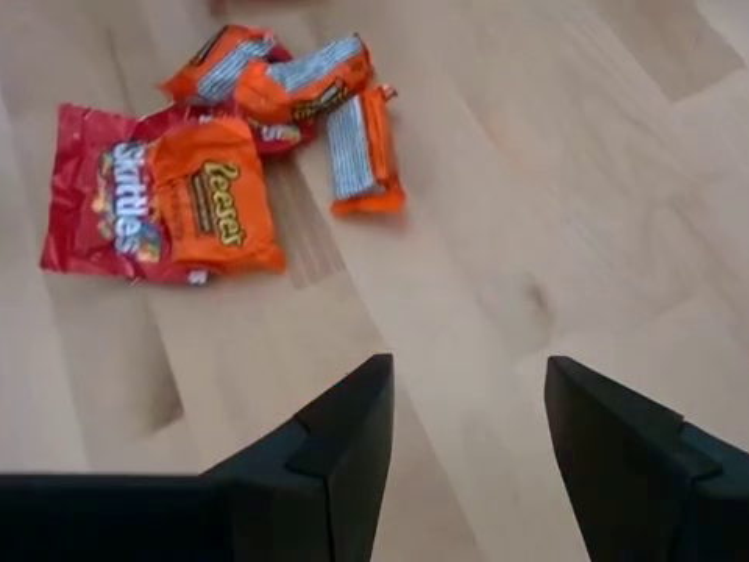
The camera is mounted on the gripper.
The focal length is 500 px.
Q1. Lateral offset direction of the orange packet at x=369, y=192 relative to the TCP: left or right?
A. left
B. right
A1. A

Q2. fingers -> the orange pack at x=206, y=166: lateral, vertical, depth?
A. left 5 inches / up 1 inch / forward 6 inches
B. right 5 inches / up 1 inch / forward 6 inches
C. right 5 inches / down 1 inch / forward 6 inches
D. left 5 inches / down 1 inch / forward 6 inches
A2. A

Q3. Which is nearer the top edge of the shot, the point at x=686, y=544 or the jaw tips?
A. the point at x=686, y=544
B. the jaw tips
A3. B

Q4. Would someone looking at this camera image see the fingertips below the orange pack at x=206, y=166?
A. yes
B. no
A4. A

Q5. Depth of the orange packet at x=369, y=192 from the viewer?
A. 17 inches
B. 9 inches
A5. B

